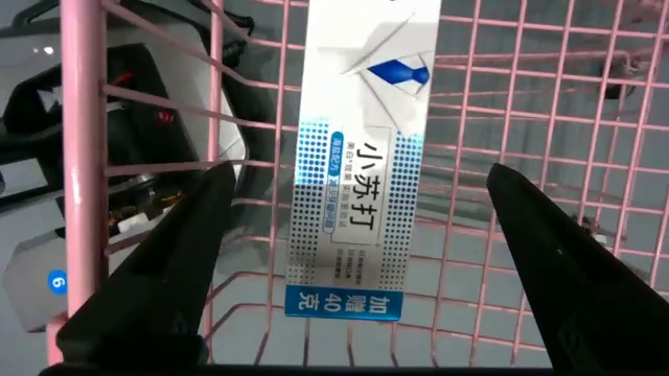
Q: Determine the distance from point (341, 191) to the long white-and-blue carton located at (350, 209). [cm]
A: around 1.0 cm
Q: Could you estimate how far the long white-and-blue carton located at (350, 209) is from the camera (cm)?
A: around 16.8 cm
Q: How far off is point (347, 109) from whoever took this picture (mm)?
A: around 162 mm
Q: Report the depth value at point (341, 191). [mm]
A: around 166 mm
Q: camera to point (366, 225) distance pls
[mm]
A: around 170 mm
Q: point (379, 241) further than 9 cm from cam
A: yes
